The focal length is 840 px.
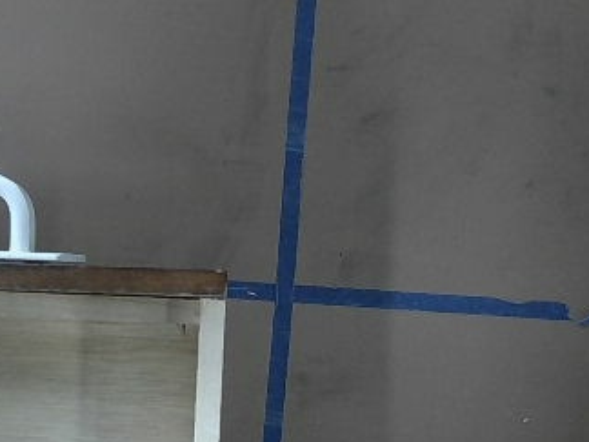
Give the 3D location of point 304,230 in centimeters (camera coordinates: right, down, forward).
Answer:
(0.5, 0.5, 45.3)

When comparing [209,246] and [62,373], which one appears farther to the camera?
[209,246]

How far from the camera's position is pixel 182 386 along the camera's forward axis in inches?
13.50

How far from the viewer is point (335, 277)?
45.6cm

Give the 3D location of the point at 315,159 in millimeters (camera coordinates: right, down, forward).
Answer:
(10, -32, 451)

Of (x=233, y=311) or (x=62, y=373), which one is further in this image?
(x=233, y=311)

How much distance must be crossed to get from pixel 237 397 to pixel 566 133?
0.219 meters

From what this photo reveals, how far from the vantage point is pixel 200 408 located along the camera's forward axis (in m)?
0.307

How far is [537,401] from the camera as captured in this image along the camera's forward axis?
1.535ft

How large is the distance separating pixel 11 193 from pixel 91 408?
0.098 m

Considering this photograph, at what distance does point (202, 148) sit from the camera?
44.7cm

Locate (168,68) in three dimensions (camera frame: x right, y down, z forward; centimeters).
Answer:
(-6.6, -7.9, 44.3)

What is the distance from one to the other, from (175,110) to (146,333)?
0.477 feet

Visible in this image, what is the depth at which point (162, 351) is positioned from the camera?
34.3cm

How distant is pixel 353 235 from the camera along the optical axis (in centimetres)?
45.5

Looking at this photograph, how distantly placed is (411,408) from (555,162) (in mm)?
148

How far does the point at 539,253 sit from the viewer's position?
46.3cm

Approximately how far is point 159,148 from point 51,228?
0.235ft

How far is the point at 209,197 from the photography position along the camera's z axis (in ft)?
1.471

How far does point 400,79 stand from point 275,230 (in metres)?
0.100
